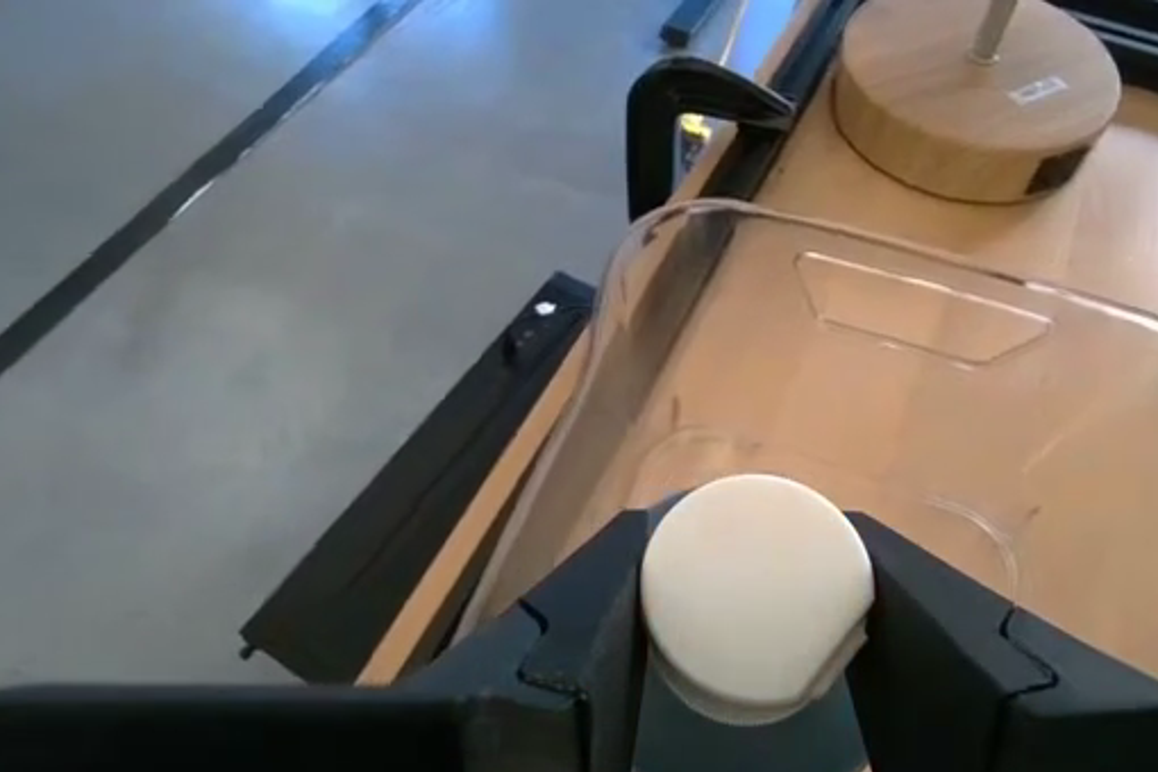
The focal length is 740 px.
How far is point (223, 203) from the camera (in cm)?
149.4
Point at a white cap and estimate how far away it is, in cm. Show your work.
Location: (757, 559)
Edges: (757, 475), (757, 723)
Apparent size = 723 - 475 = 248 px
Physical size ≈ 2.8 cm
Depth = focal length * physical size / apparent size = 740 * 2.8 / 248 = 8.4 cm
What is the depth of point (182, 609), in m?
1.078
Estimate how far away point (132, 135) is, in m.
1.578
